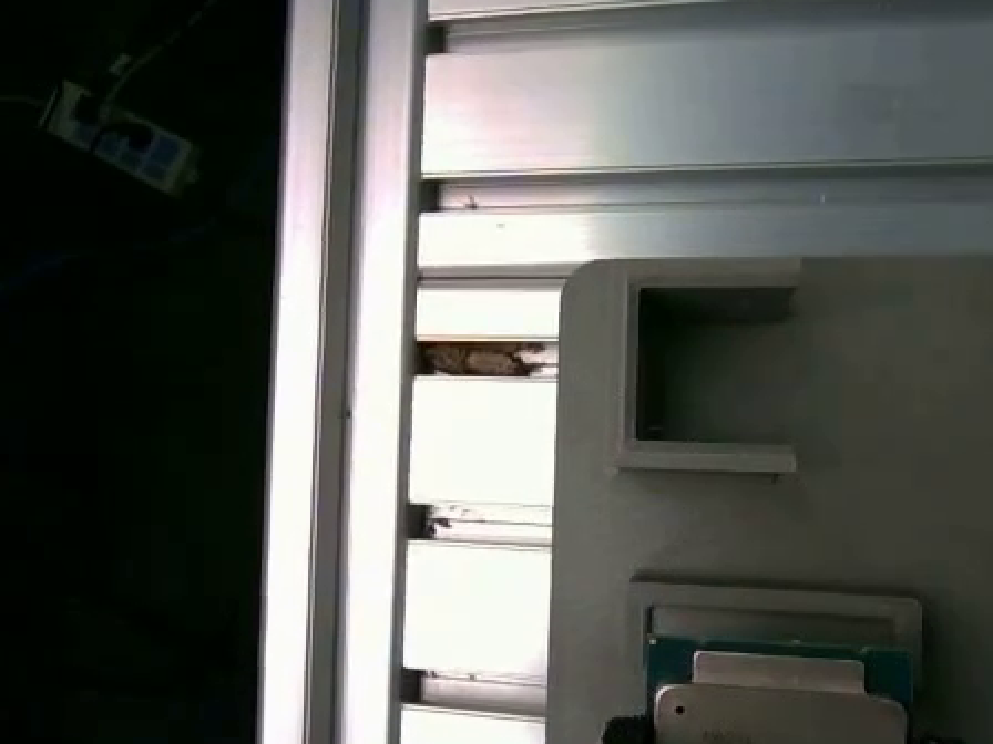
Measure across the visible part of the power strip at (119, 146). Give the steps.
Physical span ≈ 6.9 cm
Edges: (110, 165), (135, 115)
Apparent span = √((135 − 110)² + (165 − 115)²) = 56 px
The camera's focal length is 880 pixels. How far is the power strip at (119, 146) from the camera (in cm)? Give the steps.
Distance = focal length × physical span / apparent span = 880 × 6.9 / 56 = 108.4 cm
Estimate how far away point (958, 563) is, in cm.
17.4
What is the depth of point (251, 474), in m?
1.024
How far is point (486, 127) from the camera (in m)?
0.209
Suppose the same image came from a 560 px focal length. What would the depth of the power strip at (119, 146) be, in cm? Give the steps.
Distance = focal length × physical span / apparent span = 560 × 6.9 / 56 = 69.0 cm
